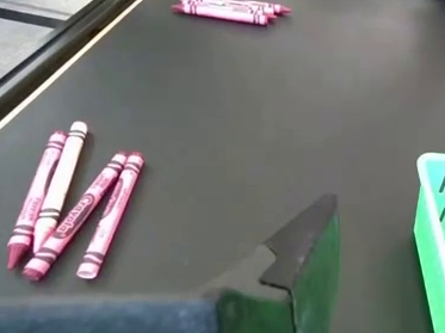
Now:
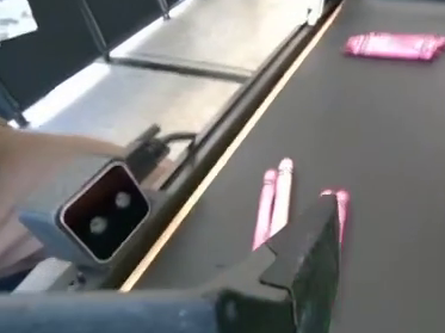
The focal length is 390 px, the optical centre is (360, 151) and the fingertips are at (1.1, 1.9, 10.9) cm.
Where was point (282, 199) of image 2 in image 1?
[66, 164]
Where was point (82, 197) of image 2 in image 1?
out of view
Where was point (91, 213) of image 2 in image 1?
out of view
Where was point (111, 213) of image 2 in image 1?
out of view
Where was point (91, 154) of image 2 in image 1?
out of view
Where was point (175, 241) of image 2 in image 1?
out of view
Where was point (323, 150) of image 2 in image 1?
[128, 113]
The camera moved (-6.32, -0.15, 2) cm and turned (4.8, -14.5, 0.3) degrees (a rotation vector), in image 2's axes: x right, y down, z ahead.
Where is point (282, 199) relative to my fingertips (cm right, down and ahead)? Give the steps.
Same point in image 1: (66, 164)
Lens distortion: small
With the camera's turn undone = (66, 164) rotated by (-4.8, 14.5, -0.3) degrees = (197, 194)
Shift in x = 197 - 282 = -85 px
Pixels from centre = 197 - 360 = -163 px
Depth = (focal length * move right - pixels from centre * move ahead) / shift = (390 * (-6.32) - (-163) * 2) / (-85) = (-2464.8 - (-326)) / (-85) = -2138.8 / (-85) = 25.2 cm
Right of the camera = (x - centre x) * depth / focal length = (282 - 360) * 25.2 / 390 = -5.0 cm
Down from the camera = (y - centre y) * depth / focal length = (199 - 151) * 25.2 / 390 = 3.1 cm
Offset = (right, down, depth) - fingertips = (-5.0, 3.1, 25.2) - (1.1, 1.9, 10.9) = (-6.1, 1.2, 14.3) cm
Between the fingers? no
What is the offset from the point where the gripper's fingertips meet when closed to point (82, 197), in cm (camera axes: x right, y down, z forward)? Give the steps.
Same point in image 1: out of view, so can't triangulate
Depth ≈ 18.8 cm
Right of the camera = (x - centre x) * depth / focal length = (82 - 360) * 18.8 / 390 = -13.4 cm
Down from the camera = (y - centre y) * depth / focal length = (197 - 151) * 18.8 / 390 = 2.2 cm
Offset = (right, down, depth) - fingertips = (-13.4, 2.2, 18.8) - (1.1, 1.9, 10.9) = (-14.5, 0.3, 7.9) cm
Between the fingers? no
